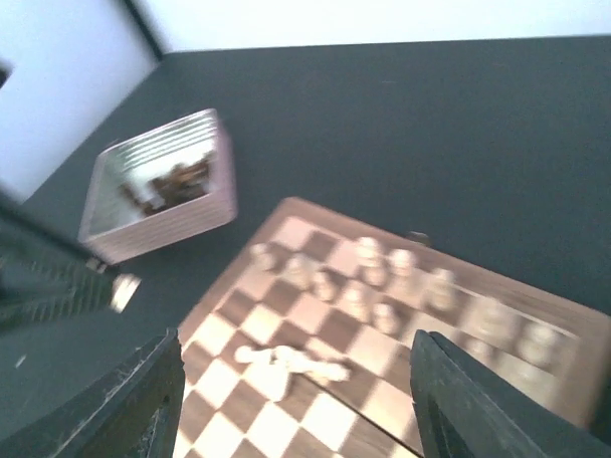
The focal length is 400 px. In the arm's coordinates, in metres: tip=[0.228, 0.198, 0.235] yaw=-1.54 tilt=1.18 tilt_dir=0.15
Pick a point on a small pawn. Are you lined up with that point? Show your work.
Small pawn: at (263, 259)
Going straight down, the gripper lands: below the image
Error right in the image ≈ -0.085 m
Error up in the image ≈ 0.169 m
Image right, in the arm's axes = (cos(yaw), sin(yaw)) = (cos(-1.54), sin(-1.54)) = (0.031, -1.000)
Image up, in the arm's axes = (-sin(yaw), cos(yaw)) = (1.000, 0.031)
Move = error right × image right + error up × image up = -0.085 × (0.031, -1.000) + 0.169 × (1.000, 0.031) = (0.166, 0.090) m
New position = tip + move = (0.228, 0.198) + (0.166, 0.090) = (0.394, 0.288) m
Distance to move = √(0.166² + 0.090²) = 0.189 m
Lined up (within 0.02 m)? 0.189 ≥ 0.02, so no
